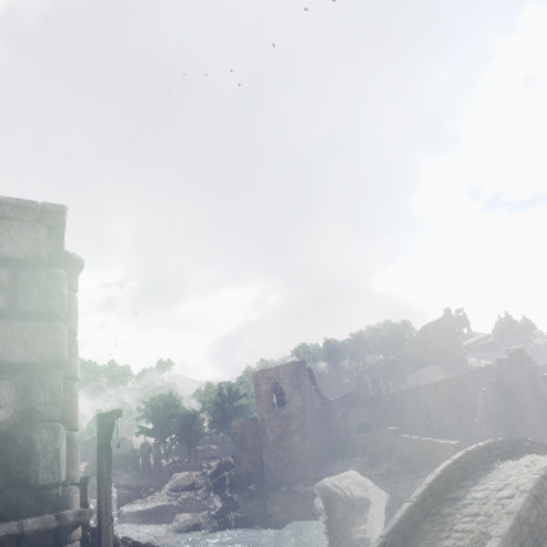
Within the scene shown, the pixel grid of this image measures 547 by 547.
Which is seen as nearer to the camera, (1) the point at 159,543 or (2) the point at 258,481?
(1) the point at 159,543

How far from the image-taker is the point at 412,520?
14.1 meters

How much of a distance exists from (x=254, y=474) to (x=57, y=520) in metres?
51.5

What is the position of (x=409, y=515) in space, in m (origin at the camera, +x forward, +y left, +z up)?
(14.13, -3.89, -6.91)

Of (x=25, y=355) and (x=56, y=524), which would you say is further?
(x=25, y=355)

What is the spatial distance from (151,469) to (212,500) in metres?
30.6

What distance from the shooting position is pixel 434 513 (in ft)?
47.1

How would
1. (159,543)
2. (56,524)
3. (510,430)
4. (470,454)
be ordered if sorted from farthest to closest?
(510,430) → (159,543) → (470,454) → (56,524)

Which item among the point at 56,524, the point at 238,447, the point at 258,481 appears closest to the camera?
the point at 56,524

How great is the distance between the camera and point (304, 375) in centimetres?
5158

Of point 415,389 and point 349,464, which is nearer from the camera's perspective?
point 349,464

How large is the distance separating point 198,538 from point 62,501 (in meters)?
36.7

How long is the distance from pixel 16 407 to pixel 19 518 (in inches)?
44.0

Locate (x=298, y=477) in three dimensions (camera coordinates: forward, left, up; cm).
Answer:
(4813, -250, -1978)

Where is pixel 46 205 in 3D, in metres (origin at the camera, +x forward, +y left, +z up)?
(6.47, 2.97, 0.89)

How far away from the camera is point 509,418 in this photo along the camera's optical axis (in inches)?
1707

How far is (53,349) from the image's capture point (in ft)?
19.2

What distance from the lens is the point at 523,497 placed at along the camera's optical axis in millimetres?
11461

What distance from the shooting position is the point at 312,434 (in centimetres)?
4903

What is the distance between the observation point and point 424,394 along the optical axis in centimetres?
5168

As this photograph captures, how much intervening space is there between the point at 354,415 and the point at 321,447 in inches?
230

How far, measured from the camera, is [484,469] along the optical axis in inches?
627

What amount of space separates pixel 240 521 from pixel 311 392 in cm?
1441
